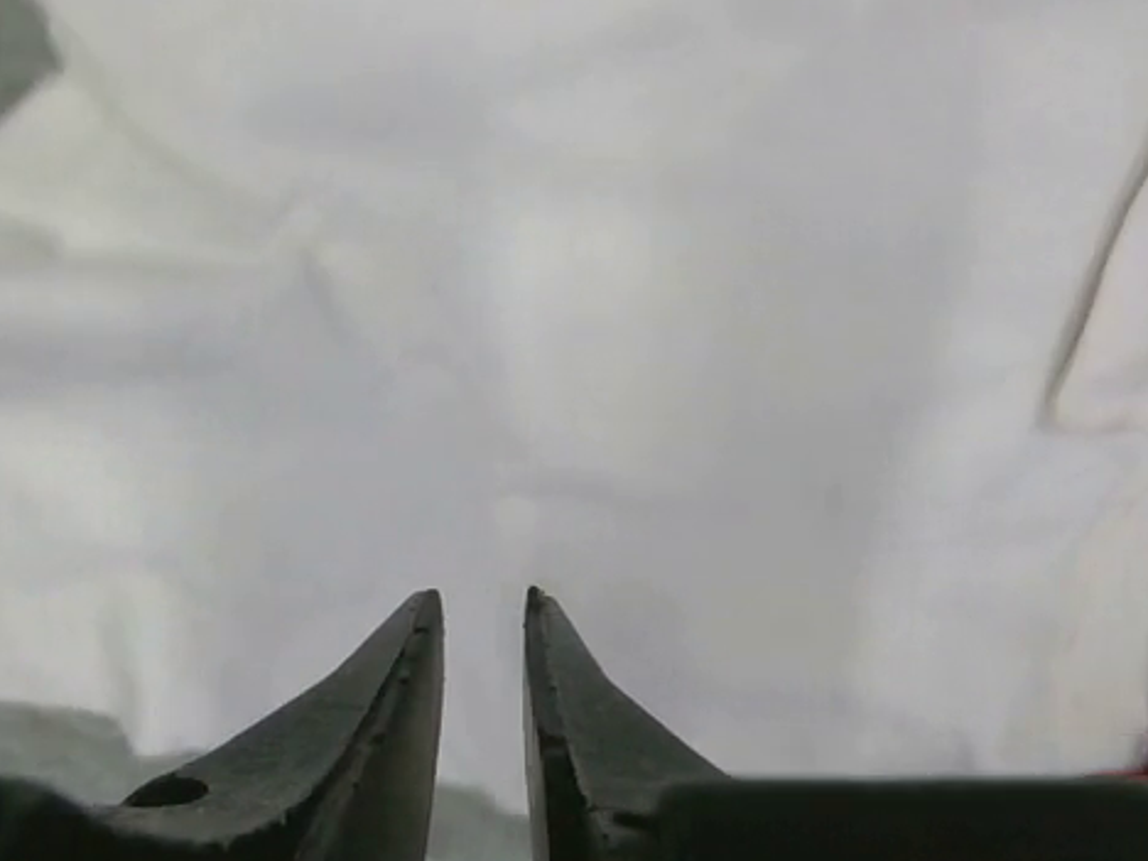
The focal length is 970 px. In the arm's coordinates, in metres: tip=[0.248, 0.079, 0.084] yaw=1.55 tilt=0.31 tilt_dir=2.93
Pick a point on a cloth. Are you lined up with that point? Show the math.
Cloth: at (661, 248)
Where the gripper would land: (473, 393)
Error right in the picture ≈ 0.039 m
Error up in the picture ≈ 0.032 m
Picture right, in the arm's axes = (cos(yaw), sin(yaw)) = (cos(1.55), sin(1.55)) = (0.021, 1.000)
Picture up, in the arm's axes = (-sin(yaw), cos(yaw)) = (-1.000, 0.021)
Move = error right × picture right + error up × picture up = 0.039 × (0.021, 1.000) + 0.032 × (-1.000, 0.021) = (-0.031, 0.040) m
Goal = tip + move = (0.248, 0.079) + (-0.031, 0.040) = (0.217, 0.119) m
Distance to move = √((-0.031)² + 0.040²) = 0.051 m
Lined up (within 0.02 m)? 0.051 ≥ 0.02, so no
